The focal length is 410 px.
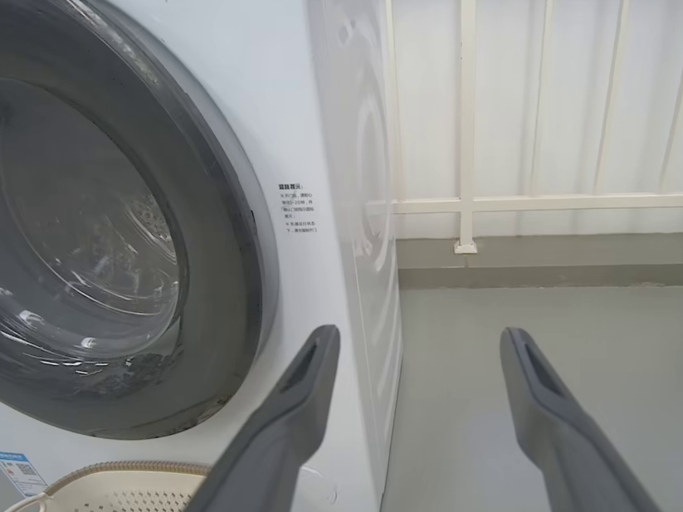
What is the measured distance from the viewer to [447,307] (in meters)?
1.069

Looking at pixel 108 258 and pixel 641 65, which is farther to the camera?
pixel 641 65

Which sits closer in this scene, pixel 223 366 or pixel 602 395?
pixel 223 366

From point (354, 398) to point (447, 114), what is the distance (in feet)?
2.886

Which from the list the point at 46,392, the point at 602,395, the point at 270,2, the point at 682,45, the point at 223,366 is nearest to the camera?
the point at 270,2

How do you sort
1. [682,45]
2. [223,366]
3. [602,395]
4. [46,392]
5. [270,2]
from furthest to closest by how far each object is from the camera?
[682,45] → [602,395] → [46,392] → [223,366] → [270,2]

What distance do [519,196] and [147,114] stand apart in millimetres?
1006

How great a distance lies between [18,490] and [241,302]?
0.605 m

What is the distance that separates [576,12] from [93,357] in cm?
118.9

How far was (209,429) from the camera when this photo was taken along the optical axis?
0.524 meters

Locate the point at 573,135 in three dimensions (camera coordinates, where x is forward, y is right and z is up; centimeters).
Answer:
(104.6, 62.5, 33.0)

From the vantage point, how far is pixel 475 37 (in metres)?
1.015

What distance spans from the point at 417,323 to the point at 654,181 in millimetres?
778

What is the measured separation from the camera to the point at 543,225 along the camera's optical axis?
121.9 centimetres

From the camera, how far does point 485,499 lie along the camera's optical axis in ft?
1.830

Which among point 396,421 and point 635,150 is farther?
point 635,150

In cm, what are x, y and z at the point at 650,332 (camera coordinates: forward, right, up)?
(84.2, 70.6, -17.5)

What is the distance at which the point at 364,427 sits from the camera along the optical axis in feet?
1.544

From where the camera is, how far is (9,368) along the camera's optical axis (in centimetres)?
50.9

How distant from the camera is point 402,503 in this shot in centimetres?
57.9

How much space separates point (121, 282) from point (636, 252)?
122.3 centimetres

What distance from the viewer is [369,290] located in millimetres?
511

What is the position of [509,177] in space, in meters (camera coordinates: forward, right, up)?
(1.133, 0.481, 0.228)
